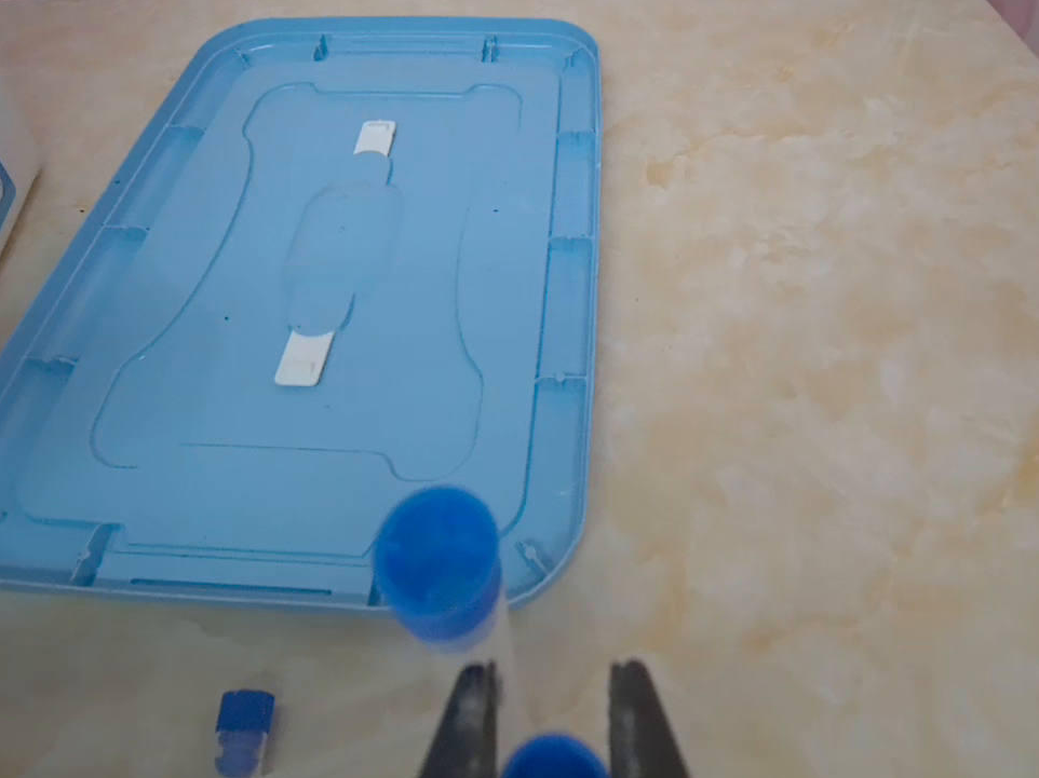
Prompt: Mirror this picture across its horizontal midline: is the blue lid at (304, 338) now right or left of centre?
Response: left

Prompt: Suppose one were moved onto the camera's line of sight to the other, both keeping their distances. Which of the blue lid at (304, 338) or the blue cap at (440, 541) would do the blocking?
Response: the blue cap

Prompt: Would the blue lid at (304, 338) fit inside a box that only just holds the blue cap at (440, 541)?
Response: no

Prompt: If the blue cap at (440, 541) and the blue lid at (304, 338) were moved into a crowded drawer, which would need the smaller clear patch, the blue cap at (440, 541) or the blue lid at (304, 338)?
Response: the blue cap

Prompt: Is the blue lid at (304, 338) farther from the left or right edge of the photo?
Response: right

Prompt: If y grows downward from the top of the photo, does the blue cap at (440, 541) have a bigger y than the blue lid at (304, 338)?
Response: yes

